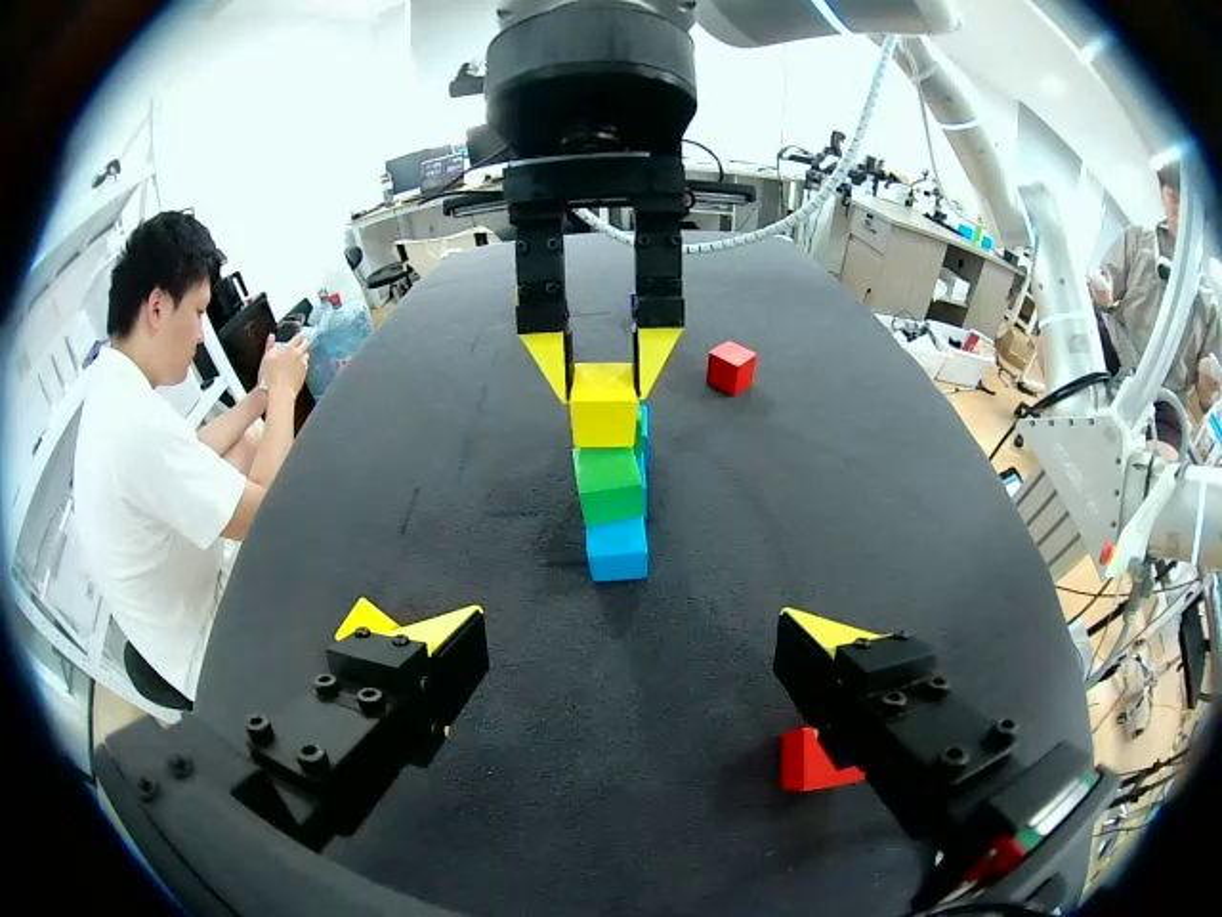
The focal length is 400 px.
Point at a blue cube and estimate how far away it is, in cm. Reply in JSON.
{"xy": [617, 549], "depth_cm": 20.1}
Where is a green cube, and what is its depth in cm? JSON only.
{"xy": [608, 472], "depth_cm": 19.6}
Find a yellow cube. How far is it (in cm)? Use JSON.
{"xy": [600, 400], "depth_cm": 18.0}
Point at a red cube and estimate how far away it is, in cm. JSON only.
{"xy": [732, 363], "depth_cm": 30.7}
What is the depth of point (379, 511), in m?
0.253
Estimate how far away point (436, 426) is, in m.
0.311
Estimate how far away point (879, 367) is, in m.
0.363
